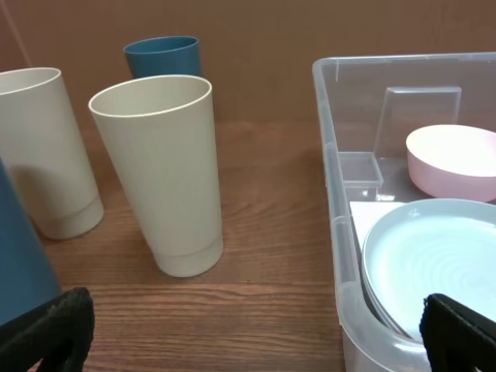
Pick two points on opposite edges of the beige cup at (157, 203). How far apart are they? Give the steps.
Actual size ≈ 17.5 cm
Edges: (148, 77), (163, 271)
Size in the image = √((163 - 148)² + (271 - 77)²) = 195 px
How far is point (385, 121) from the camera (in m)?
0.439
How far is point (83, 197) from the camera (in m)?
0.362
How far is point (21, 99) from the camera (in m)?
0.278
